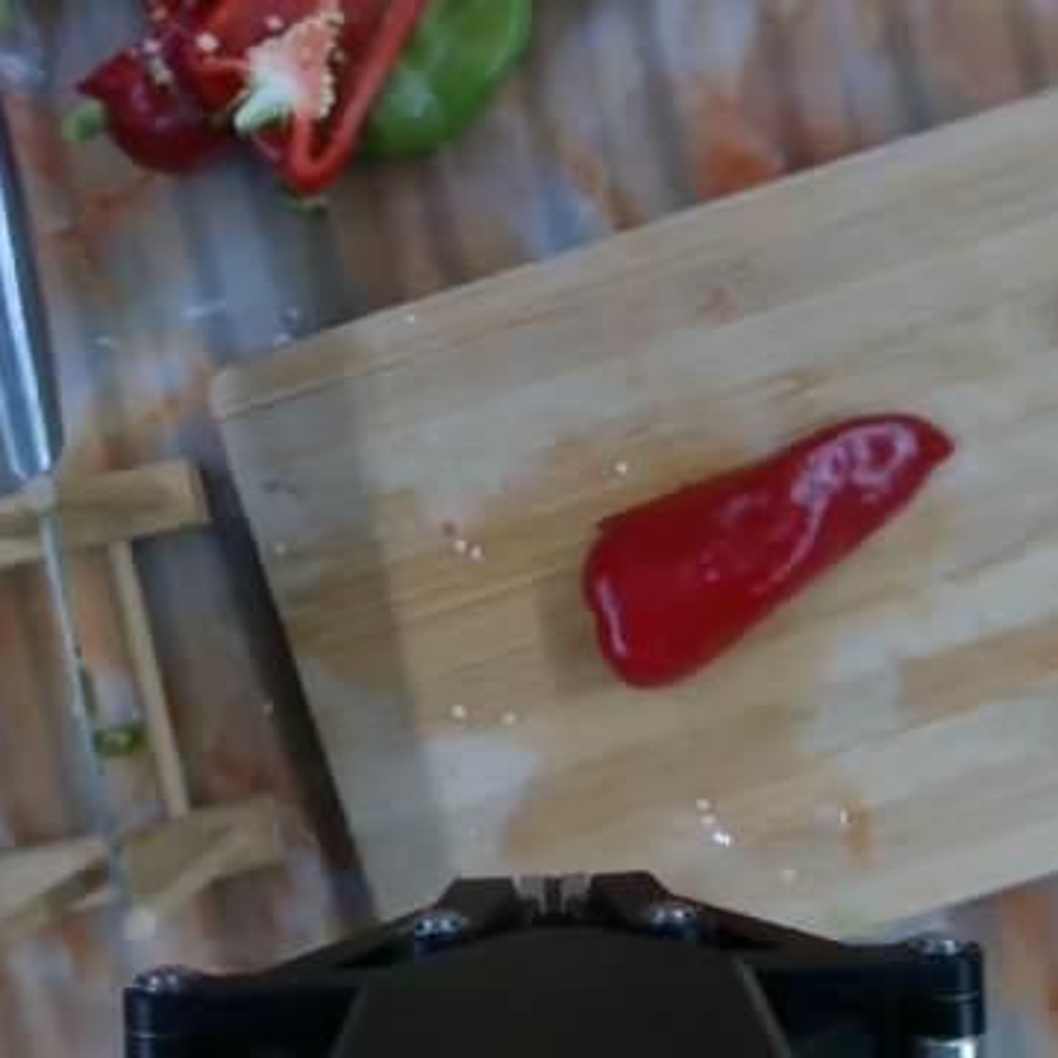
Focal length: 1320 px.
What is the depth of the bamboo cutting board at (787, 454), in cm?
42.3
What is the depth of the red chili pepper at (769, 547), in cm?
41.2
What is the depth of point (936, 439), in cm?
41.6
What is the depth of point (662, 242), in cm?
42.5
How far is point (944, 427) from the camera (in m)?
0.422
